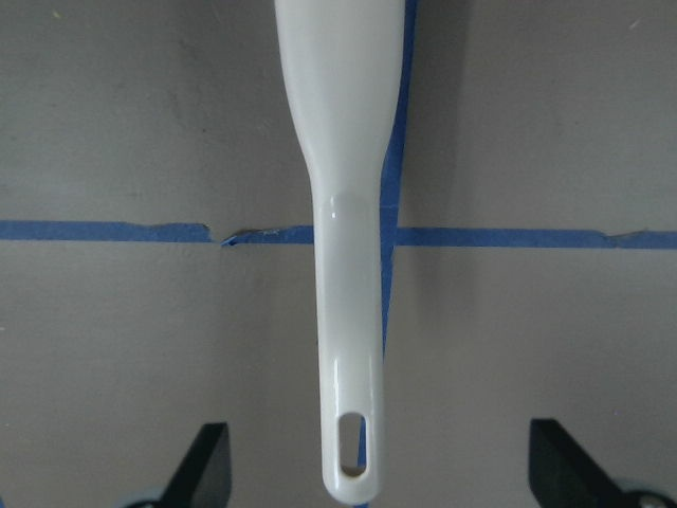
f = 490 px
The distance separating the white brush handle at pixel column 340, row 44 from the fingertips is 12.2 centimeters.
